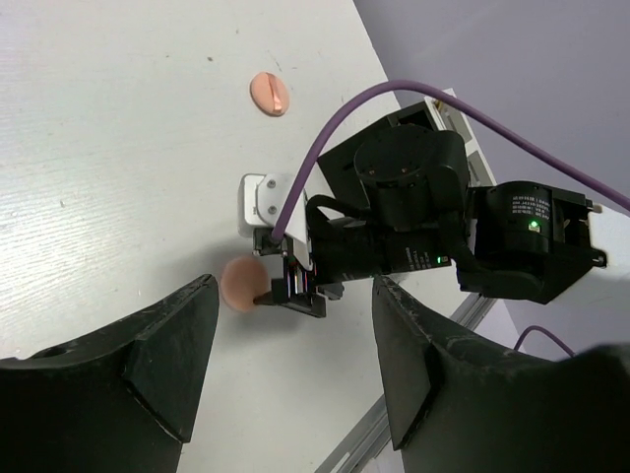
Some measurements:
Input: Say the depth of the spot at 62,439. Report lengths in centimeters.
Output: Roughly 6.1 cm.
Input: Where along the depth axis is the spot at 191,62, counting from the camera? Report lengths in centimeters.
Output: Roughly 44.8 cm.
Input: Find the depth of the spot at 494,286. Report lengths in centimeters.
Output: Roughly 27.4 cm.
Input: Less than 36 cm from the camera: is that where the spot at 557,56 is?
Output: Nope.
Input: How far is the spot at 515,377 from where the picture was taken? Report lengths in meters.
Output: Roughly 0.045 m.
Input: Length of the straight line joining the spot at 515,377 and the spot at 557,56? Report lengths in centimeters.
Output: Roughly 74.0 cm.
